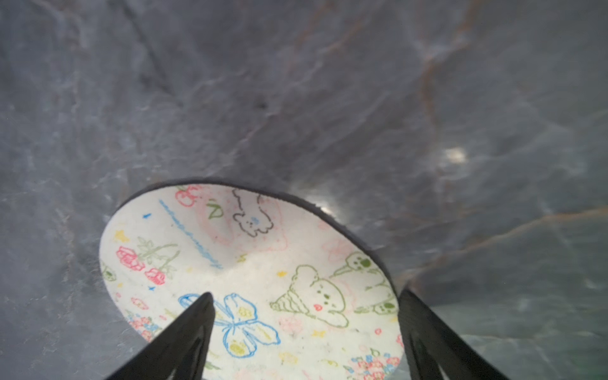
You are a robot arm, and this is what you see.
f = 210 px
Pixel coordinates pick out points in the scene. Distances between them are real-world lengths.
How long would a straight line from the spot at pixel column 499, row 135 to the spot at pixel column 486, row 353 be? 9.8 centimetres
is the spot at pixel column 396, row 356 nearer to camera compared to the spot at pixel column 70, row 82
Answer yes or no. No
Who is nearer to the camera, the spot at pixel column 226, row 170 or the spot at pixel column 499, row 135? The spot at pixel column 499, row 135
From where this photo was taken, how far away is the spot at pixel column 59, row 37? 7.6 centimetres
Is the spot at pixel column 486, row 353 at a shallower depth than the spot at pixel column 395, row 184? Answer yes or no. No
